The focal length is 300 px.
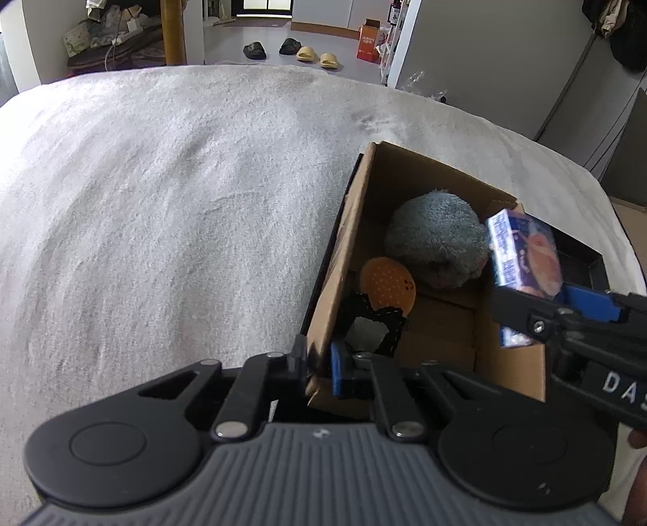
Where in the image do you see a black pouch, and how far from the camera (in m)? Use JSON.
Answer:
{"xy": [372, 328], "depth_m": 0.196}

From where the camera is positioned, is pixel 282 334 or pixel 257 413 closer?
pixel 257 413

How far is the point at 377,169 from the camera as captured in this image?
0.232 meters

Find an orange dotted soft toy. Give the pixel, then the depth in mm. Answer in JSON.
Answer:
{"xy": [388, 285], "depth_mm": 215}

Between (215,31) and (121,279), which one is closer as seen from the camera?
(121,279)

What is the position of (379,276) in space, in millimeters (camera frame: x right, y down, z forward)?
(44, 5, 220)

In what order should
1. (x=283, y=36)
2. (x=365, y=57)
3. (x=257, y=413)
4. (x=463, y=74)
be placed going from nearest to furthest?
(x=257, y=413) → (x=463, y=74) → (x=365, y=57) → (x=283, y=36)

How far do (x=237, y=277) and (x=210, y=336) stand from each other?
0.185 ft

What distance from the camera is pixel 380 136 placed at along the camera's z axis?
397 mm

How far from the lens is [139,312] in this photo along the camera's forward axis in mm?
219

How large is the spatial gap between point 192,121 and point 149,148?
0.251 ft

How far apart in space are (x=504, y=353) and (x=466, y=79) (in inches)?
55.87

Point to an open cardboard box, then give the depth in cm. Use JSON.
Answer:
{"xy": [344, 259], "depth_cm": 15.1}

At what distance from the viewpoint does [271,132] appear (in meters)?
0.369

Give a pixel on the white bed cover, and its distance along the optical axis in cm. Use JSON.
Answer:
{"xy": [162, 202], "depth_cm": 28.5}

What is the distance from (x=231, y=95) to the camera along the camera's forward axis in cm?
41.5

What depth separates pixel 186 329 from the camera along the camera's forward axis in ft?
0.714

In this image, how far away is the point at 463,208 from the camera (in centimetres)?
20.9

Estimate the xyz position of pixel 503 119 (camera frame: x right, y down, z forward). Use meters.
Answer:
(0.955, -0.784, 1.203)

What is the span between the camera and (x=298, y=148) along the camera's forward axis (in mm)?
354

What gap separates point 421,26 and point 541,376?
1.379 meters

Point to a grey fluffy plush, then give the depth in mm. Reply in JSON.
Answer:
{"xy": [437, 239], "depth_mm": 201}
